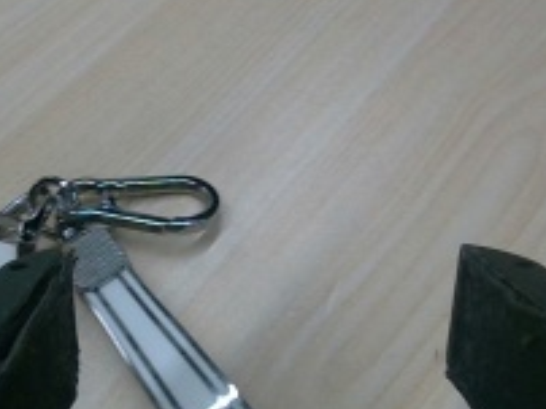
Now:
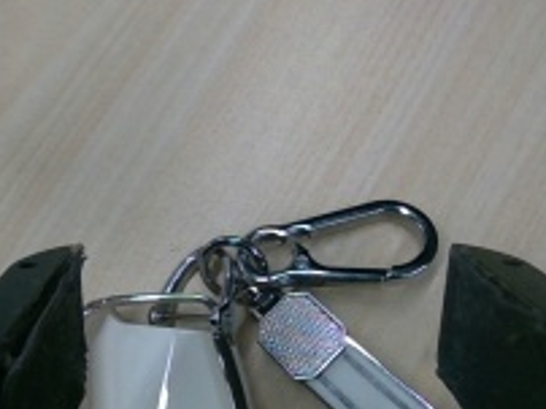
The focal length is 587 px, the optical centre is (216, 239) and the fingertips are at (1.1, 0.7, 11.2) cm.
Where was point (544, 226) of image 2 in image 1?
[309, 213]
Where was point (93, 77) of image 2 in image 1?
out of view
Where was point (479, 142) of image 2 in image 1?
[275, 147]
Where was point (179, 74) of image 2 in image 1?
[58, 67]
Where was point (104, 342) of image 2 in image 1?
out of view
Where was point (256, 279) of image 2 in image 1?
[67, 212]
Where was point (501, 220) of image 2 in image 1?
[277, 204]
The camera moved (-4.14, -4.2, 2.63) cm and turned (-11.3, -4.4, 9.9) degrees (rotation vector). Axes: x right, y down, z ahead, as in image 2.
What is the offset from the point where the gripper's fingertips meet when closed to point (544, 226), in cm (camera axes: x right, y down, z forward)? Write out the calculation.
In image 1: (309, 213)
Lens distortion: small
Without the rotation = (309, 213) rotated by (11.3, 4.4, -9.9) degrees = (343, 73)
Shift in x = 343 − 544 = -201 px
Pixels from centre = 343 − 216 = 127 px
Depth = (focal length × move right − pixels from centre × move ahead) ÷ shift = (587 × (-4.14) − 127 × 2.63) ÷ (-201) = (-2430.18 − 334.01) ÷ (-201) = -2764.19 ÷ (-201) = 13.8 cm
Right of the camera = (x − centre x) × depth ÷ focal length = (544 − 216) × 13.8 ÷ 587 = 7.7 cm
Down from the camera = (y − centre y) × depth ÷ focal length = (226 − 239) × 13.8 ÷ 587 = -0.3 cm
Offset = (right, down, depth) − fingertips = (7.7, -0.3, 13.8) − (1.1, 0.7, 11.2) = (6.6, -1.0, 2.6) cm
Between the fingers? no
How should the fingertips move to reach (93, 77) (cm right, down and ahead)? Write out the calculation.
In image 1: out of view, so can't triangulate
Depth ≈ 16.6 cm
Right of the camera = (x − centre x) × depth ÷ focal length = (93 − 216) × 16.6 ÷ 587 = -3.5 cm
Down from the camera = (y − centre y) × depth ÷ focal length = (77 − 239) × 16.6 ÷ 587 = -4.6 cm
Offset = (right, down, depth) − fingertips = (-3.5, -4.6, 16.6) − (1.1, 0.7, 11.2) = (-4.6, -5.3, 5.4) cm
Between the fingers? no
